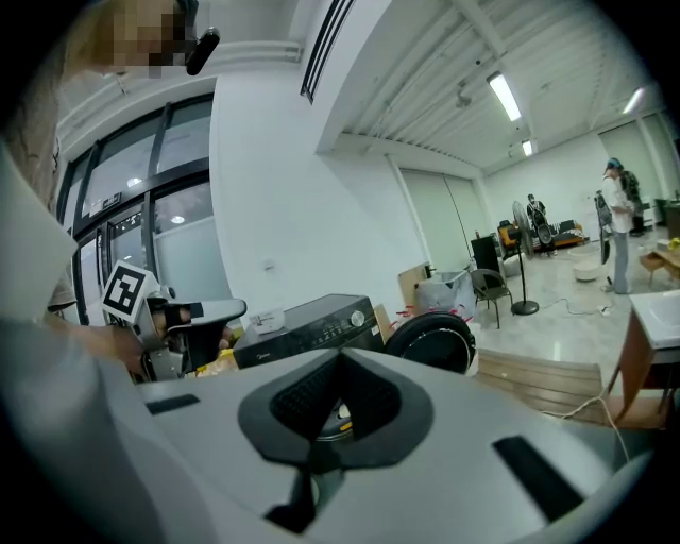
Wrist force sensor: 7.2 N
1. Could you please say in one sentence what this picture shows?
A wide-angle view over a gripper's dark jaws shows a bright, white-walled room with a dark front-loading appliance, a standing fan, chairs and people.
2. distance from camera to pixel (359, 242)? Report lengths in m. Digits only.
1.7
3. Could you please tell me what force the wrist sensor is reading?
The wrist force sensor reads 7.2 N.
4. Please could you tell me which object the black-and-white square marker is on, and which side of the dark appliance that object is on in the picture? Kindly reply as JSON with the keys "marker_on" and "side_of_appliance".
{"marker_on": "hand-held gripper-like device", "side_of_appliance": "left"}
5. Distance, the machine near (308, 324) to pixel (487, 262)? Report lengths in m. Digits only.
3.0
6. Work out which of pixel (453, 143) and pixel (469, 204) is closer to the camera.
pixel (453, 143)
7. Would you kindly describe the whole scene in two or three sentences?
The gripper's dark jaws are in the foreground, with a dark appliance with a round door just beyond them. On the left, someone is close to the camera near a device bearing a black-and-white square marker, with dark-framed windows behind. On the right, the room opens out to a standing fan, chairs, a table and people in the background under ceiling lights.
